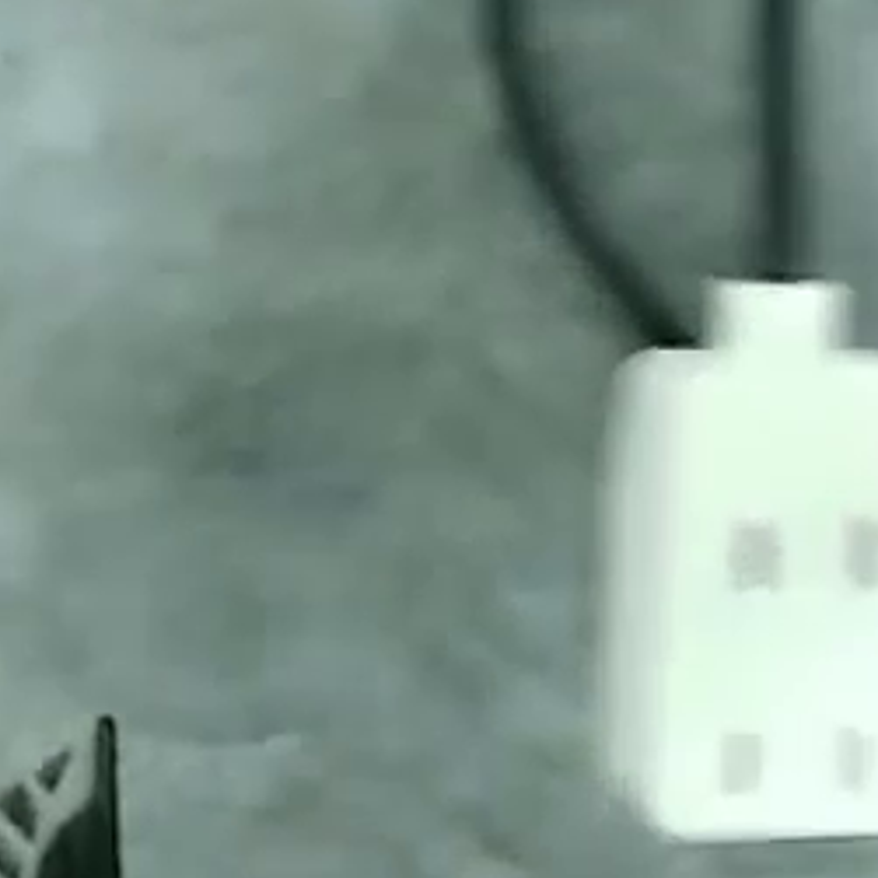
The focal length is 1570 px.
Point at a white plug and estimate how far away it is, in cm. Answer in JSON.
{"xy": [781, 543], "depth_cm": 16.0}
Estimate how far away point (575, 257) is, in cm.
17.4
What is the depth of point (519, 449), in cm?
17.5
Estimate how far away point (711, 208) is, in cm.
17.6
